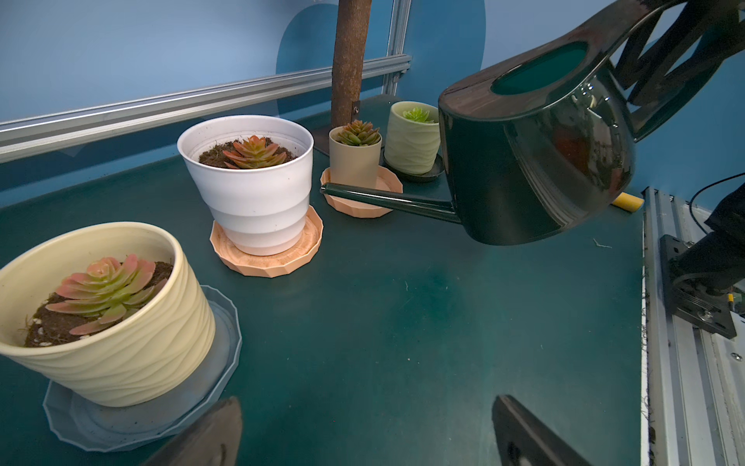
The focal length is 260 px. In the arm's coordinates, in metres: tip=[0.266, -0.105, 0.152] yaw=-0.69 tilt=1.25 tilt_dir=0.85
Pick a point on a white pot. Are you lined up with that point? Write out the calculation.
White pot: at (250, 189)
Spot straight below the gripper: (348, 462)
Error right in the image ≈ -0.105 m
Error up in the image ≈ 0.174 m
Image right, in the arm's axes = (cos(yaw), sin(yaw)) = (cos(-0.69), sin(-0.69)) = (0.771, -0.637)
Image up, in the arm's axes = (-sin(yaw), cos(yaw)) = (0.637, 0.771)
Move = error right × image right + error up × image up = -0.105 × (0.771, -0.637) + 0.174 × (0.637, 0.771) = (0.030, 0.201) m
Target = tip + move = (0.266, -0.105) + (0.030, 0.201) = (0.296, 0.096) m
Length of the move = √(0.030² + 0.201²) = 0.203 m
Lined up (within 0.02 m)? 0.203 ≥ 0.02, so no
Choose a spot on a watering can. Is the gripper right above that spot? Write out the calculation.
Watering can: at (535, 161)
Spot straight below the gripper: (348, 462)
Error right in the image ≈ 0.123 m
Error up in the image ≈ 0.147 m
Image right, in the arm's axes = (cos(yaw), sin(yaw)) = (cos(-0.69), sin(-0.69)) = (0.771, -0.637)
Image up, in the arm's axes = (-sin(yaw), cos(yaw)) = (0.637, 0.771)
Move = error right × image right + error up × image up = 0.123 × (0.771, -0.637) + 0.147 × (0.637, 0.771) = (0.188, 0.035) m
Target = tip + move = (0.266, -0.105) + (0.188, 0.035) = (0.454, -0.070) m
Length of the move = √(0.188² + 0.035²) = 0.191 m
Lined up (within 0.02 m)? 0.191 ≥ 0.02, so no
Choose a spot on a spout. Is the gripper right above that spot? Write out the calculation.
Spout: at (386, 198)
Spot straight below the gripper: (348, 462)
Error right in the image ≈ 0.028 m
Error up in the image ≈ 0.213 m
Image right, in the arm's axes = (cos(yaw), sin(yaw)) = (cos(-0.69), sin(-0.69)) = (0.771, -0.637)
Image up, in the arm's axes = (-sin(yaw), cos(yaw)) = (0.637, 0.771)
Move = error right × image right + error up × image up = 0.028 × (0.771, -0.637) + 0.213 × (0.637, 0.771) = (0.157, 0.146) m
Target = tip + move = (0.266, -0.105) + (0.157, 0.146) = (0.423, 0.041) m
Length of the move = √(0.157² + 0.146²) = 0.214 m
Lined up (within 0.02 m)? 0.214 ≥ 0.02, so no
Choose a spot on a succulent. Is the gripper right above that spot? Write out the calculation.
Succulent: at (254, 153)
Spot straight below the gripper: (348, 462)
Error right in the image ≈ -0.117 m
Error up in the image ≈ 0.230 m
Image right, in the arm's axes = (cos(yaw), sin(yaw)) = (cos(-0.69), sin(-0.69)) = (0.771, -0.637)
Image up, in the arm's axes = (-sin(yaw), cos(yaw)) = (0.637, 0.771)
Move = error right × image right + error up × image up = -0.117 × (0.771, -0.637) + 0.230 × (0.637, 0.771) = (0.056, 0.252) m
Target = tip + move = (0.266, -0.105) + (0.056, 0.252) = (0.322, 0.147) m
Length of the move = √(0.056² + 0.252²) = 0.258 m
Lined up (within 0.02 m)? 0.258 ≥ 0.02, so no
